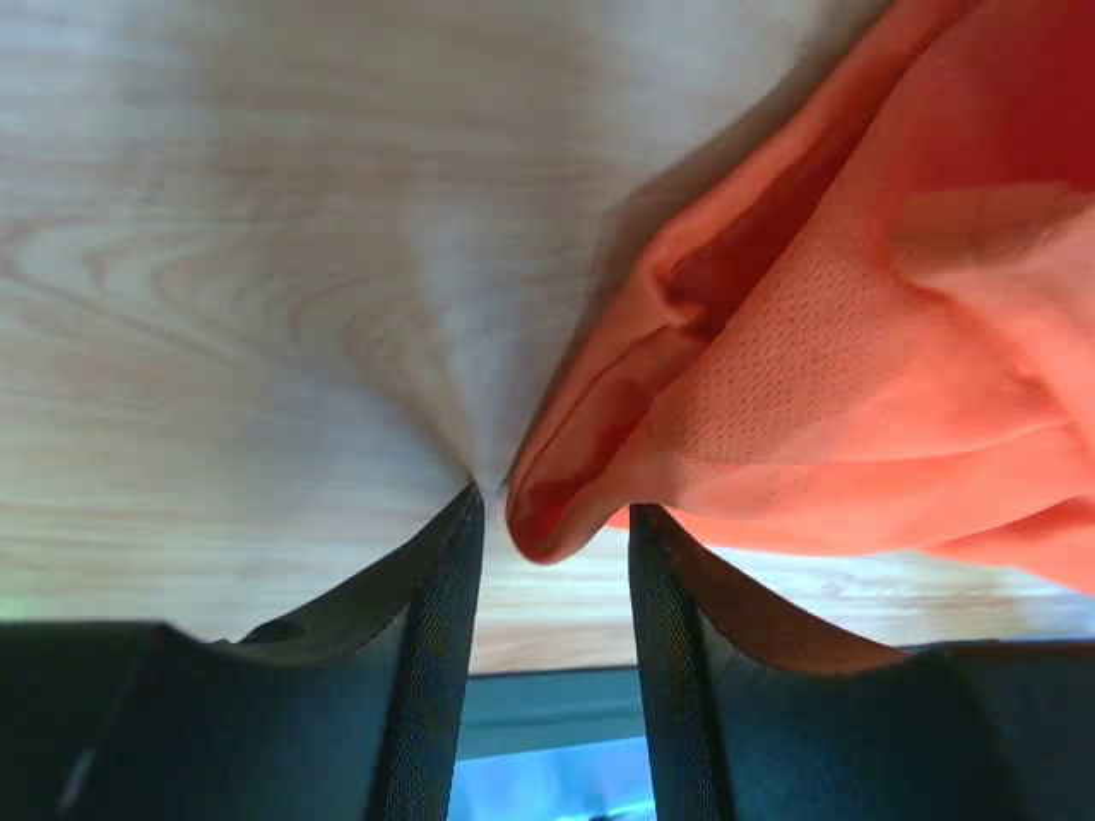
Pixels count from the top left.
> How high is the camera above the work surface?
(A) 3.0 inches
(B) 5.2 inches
A
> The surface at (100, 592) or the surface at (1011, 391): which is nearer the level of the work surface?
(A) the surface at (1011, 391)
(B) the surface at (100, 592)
B
